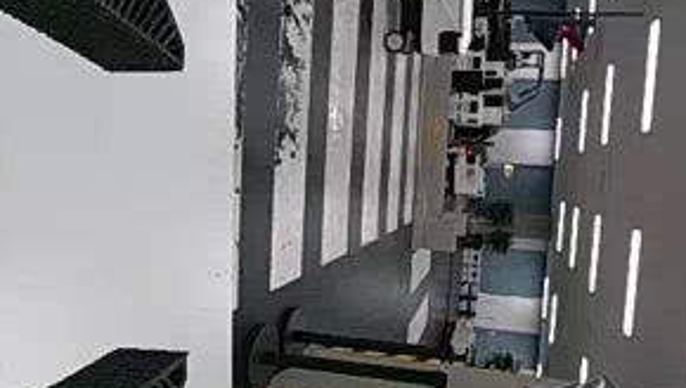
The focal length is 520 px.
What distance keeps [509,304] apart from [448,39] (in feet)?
32.13

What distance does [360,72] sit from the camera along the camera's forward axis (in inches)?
150.12

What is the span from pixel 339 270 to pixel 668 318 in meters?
3.21

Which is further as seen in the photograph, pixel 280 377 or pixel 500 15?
pixel 500 15

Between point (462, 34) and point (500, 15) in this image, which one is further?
point (500, 15)

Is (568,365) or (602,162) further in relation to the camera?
(568,365)

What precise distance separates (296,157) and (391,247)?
2.74m

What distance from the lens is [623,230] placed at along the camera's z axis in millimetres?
6329

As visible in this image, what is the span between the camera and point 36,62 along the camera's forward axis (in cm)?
36.0

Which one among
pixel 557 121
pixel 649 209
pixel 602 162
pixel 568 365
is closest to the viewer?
pixel 649 209

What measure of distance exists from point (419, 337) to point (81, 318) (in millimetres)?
8052

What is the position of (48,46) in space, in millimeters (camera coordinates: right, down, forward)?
(-201, -101, 368)

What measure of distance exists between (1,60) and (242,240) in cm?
193.3

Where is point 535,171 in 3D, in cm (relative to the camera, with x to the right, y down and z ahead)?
(471.3, -54.6, 1226.7)

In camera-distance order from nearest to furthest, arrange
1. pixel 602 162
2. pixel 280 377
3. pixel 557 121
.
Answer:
pixel 280 377
pixel 602 162
pixel 557 121

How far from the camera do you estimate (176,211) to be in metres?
0.51

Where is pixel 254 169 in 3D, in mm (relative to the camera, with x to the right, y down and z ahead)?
(-384, -107, 2291)

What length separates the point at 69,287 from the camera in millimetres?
394

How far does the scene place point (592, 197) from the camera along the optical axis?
27.444 ft

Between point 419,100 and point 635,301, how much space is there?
135.77 inches

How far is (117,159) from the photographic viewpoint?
1.427 feet

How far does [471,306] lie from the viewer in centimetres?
1282.3

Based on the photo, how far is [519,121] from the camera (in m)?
12.25
